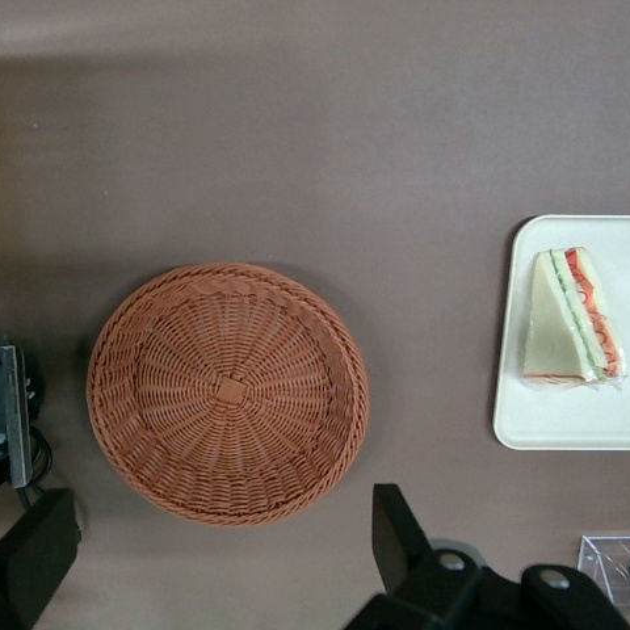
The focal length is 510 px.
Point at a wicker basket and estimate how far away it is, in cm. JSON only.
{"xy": [227, 387], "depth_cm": 57.0}
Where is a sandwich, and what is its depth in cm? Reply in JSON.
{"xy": [571, 335], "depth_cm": 49.1}
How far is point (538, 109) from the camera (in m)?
0.505
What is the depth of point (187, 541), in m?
0.637
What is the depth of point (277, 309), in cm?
54.4
